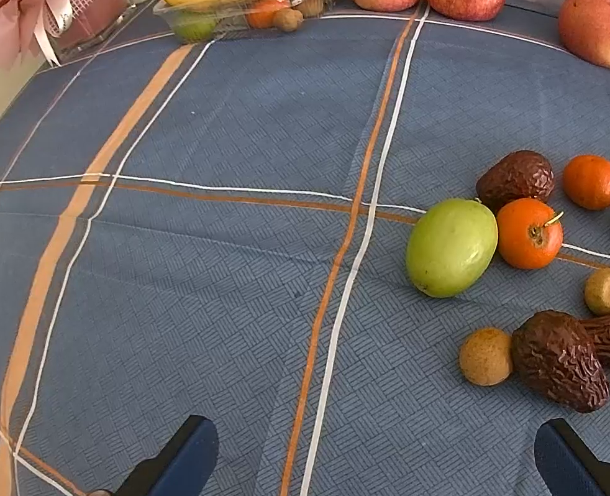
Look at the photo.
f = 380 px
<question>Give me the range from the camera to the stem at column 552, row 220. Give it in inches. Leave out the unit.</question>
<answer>6.0</answer>
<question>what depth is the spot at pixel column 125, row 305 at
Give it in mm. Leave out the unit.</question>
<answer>215</answer>
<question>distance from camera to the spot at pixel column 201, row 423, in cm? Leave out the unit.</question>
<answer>9.3</answer>
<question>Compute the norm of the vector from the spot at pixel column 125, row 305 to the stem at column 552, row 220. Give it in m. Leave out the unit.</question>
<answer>0.240</answer>
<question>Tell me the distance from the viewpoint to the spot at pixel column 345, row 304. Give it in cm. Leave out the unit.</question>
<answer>18.6</answer>
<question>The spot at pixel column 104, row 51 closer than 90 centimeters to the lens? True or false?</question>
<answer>True</answer>
